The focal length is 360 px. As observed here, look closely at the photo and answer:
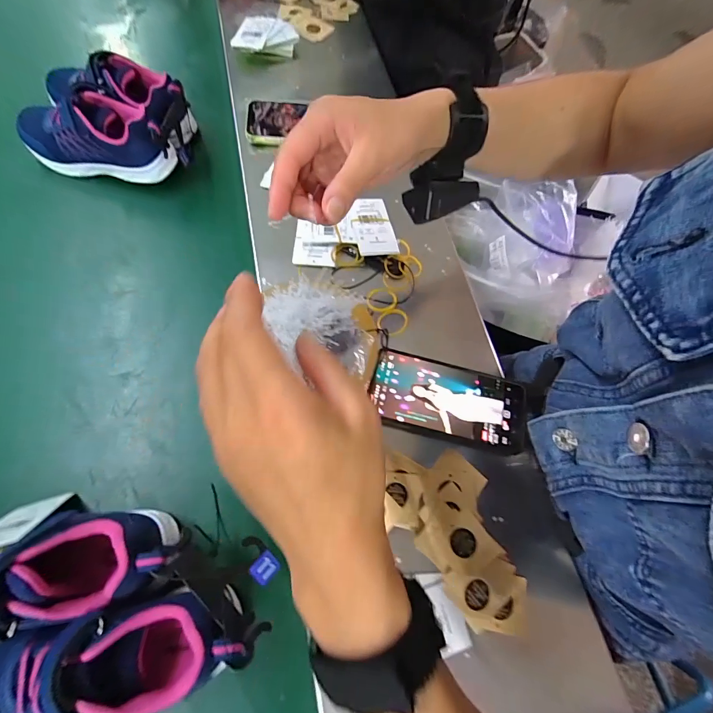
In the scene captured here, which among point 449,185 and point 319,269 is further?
point 319,269

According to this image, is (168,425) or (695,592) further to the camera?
(168,425)

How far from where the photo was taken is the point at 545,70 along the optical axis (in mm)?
1111

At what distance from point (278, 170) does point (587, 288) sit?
0.520 meters

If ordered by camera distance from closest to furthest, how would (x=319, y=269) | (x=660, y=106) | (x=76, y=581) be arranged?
(x=660, y=106) < (x=76, y=581) < (x=319, y=269)

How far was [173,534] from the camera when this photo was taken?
0.310 metres

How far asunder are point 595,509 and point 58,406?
479 millimetres

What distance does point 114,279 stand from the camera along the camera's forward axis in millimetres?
420

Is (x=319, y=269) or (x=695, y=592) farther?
(x=319, y=269)

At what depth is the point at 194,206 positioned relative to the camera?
18.52 inches

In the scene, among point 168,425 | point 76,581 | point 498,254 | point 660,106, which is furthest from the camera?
point 498,254

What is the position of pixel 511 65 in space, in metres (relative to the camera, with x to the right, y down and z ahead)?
(0.493, -0.927, 1.144)

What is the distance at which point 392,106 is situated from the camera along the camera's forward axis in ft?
0.797

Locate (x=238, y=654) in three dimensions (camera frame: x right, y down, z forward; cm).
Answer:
(-8.2, 20.6, 24.9)

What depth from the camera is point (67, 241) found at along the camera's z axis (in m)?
0.436

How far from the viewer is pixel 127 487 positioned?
0.336 m

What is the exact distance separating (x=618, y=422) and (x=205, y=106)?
25.98 inches

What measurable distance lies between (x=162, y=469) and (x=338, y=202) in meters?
0.294

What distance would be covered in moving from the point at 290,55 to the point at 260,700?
80.1cm

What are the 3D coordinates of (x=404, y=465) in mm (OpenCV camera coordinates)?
(46, 104, 341)

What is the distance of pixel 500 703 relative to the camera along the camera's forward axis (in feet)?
2.031

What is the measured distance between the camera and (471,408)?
35.7 cm

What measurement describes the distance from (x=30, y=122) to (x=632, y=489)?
72.2cm
